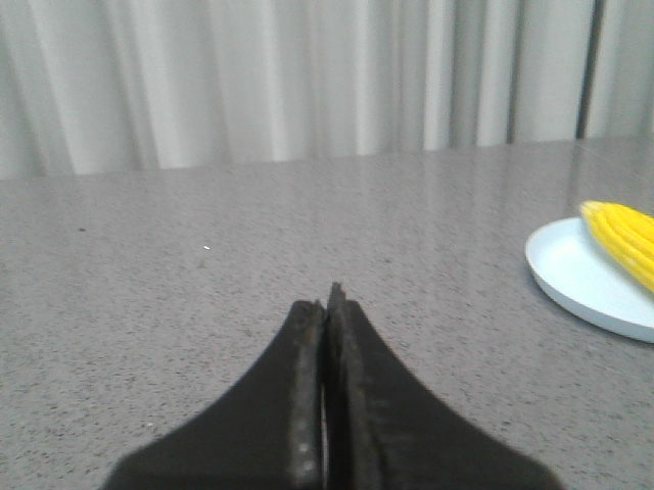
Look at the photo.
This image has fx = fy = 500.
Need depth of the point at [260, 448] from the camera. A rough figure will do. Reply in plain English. In camera coordinates, the point at [260, 448] has a depth of 62 millimeters.
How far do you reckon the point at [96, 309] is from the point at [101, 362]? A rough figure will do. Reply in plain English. Straight-line distance, the point at [96, 309] to the point at [101, 362]: 76 millimeters.
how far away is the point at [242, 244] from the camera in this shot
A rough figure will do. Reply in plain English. Looking through the camera, the point at [242, 244] is about 521 millimeters away.
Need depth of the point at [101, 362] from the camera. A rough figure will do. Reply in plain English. The point at [101, 362] has a depth from the camera of 362 millimeters.
